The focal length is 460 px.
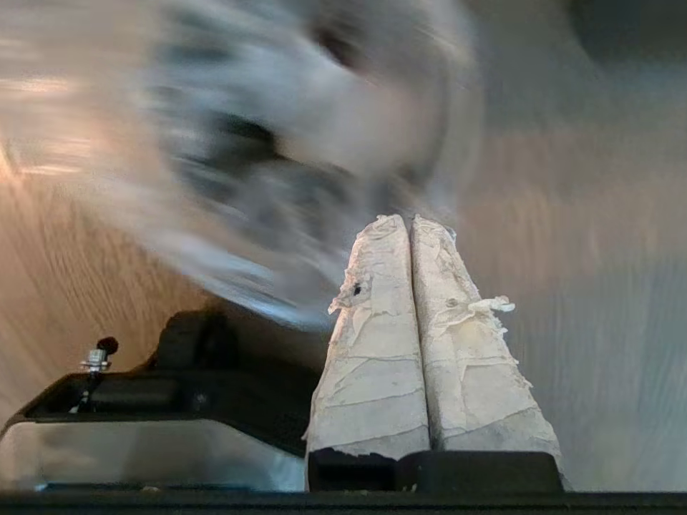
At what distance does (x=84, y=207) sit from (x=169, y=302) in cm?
17.6

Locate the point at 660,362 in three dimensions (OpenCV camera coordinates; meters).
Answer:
(0.471, 0.156, 0.657)

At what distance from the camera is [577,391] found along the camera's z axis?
2.306 feet

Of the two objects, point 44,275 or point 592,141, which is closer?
point 592,141

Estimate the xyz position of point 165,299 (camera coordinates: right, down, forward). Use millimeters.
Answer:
(-264, 63, 702)

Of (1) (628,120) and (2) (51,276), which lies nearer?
(1) (628,120)

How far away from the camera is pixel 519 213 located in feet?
1.895

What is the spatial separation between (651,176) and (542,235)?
142 millimetres

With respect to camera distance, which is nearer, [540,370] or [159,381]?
[159,381]

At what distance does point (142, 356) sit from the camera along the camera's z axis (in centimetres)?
76.1

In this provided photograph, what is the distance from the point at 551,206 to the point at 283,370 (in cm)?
46.2

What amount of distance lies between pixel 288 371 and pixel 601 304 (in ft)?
1.554

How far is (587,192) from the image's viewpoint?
1.823 feet

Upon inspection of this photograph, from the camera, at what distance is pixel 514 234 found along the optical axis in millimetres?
590

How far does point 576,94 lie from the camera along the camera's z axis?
51.3 centimetres

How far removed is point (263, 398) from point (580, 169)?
461mm

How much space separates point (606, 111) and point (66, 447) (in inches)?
28.06

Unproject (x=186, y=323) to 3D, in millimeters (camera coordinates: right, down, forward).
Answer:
(-215, 91, 646)

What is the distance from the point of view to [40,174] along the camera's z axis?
647 mm

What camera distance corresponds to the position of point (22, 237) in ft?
2.269

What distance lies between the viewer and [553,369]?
2.265ft
